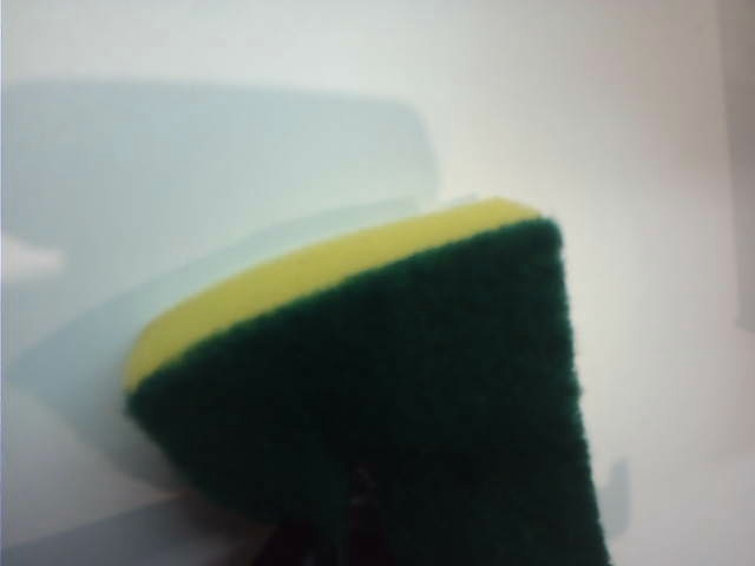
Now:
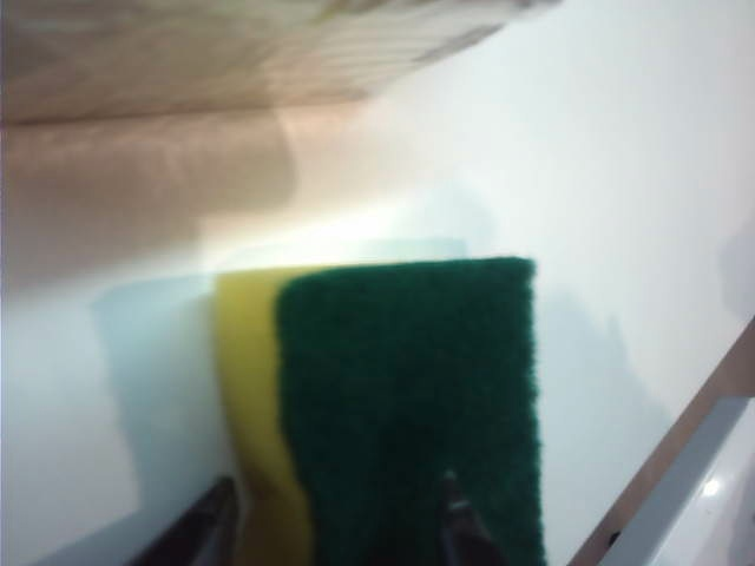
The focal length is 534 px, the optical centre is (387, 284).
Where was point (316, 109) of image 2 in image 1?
out of view
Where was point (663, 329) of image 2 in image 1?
out of view
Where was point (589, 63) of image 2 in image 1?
out of view
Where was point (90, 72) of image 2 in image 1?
out of view
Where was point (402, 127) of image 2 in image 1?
out of view
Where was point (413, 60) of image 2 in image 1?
out of view
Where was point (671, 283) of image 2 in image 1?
out of view
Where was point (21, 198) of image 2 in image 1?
out of view
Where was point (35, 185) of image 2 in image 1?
out of view
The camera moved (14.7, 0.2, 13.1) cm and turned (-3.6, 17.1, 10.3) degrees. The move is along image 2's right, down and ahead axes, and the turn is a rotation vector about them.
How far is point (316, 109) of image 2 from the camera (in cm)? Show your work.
Same point in image 1: out of view, so can't triangulate
Depth ≈ 12.0 cm
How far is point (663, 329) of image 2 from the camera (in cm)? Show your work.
Same point in image 1: out of view, so can't triangulate
Depth ≈ 24.5 cm
